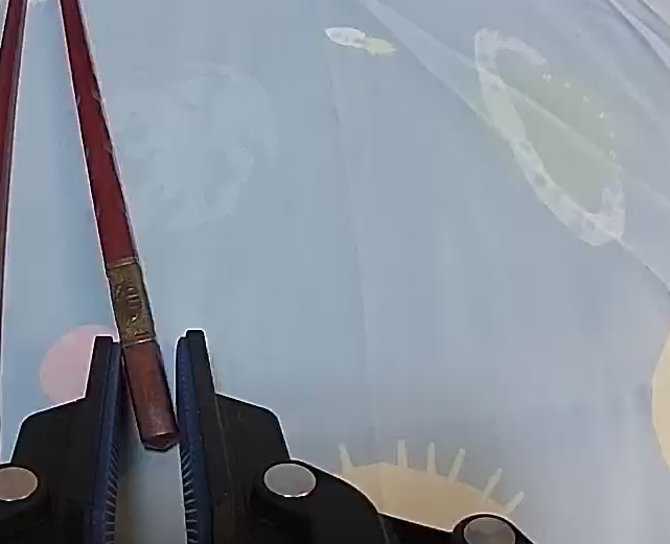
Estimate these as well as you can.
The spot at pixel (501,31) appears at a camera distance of 184 mm.
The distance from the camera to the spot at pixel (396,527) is 85 mm.
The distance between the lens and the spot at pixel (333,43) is 174 mm.
